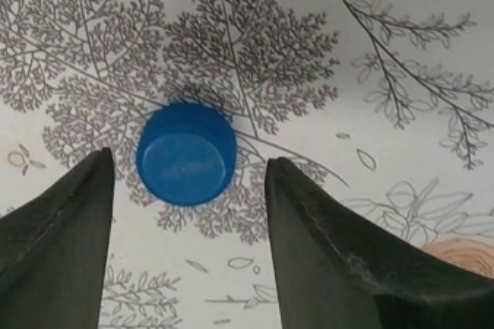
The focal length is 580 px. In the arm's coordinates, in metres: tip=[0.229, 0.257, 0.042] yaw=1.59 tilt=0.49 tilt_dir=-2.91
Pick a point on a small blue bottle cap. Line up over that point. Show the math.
Small blue bottle cap: at (187, 139)
Going straight down, the gripper lands at: (197, 134)
Error right in the picture ≈ -0.002 m
Error up in the picture ≈ -0.001 m
Picture right, in the arm's axes = (cos(yaw), sin(yaw)) = (cos(1.59), sin(1.59)) = (-0.019, 1.000)
Picture up, in the arm's axes = (-sin(yaw), cos(yaw)) = (-1.000, -0.019)
Move = error right * picture right + error up * picture up = -0.002 * (-0.019, 1.000) + (-0.001) * (-1.000, -0.019) = (0.001, -0.002) m
Goal = tip + move = (0.229, 0.257) + (0.001, -0.002) = (0.230, 0.255) m
Distance to move = sqrt(0.001^2 + (-0.002)^2) = 0.002 m
Lined up to begin with (within 0.02 m)? 0.002 < 0.02, so yes
